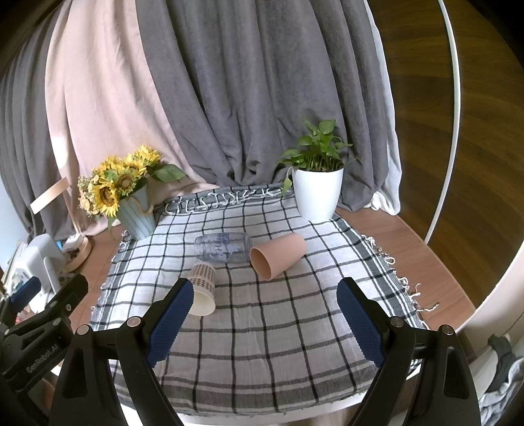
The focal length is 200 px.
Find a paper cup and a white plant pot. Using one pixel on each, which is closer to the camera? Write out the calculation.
Paper cup: pixel (277, 255), depth ≈ 38.1 cm
White plant pot: pixel (317, 190), depth ≈ 49.0 cm
Depths: 38.1 < 49.0
Answer: paper cup
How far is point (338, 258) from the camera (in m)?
0.434
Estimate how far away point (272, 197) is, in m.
0.682
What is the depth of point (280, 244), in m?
0.400
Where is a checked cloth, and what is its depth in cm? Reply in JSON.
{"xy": [277, 346], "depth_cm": 28.5}
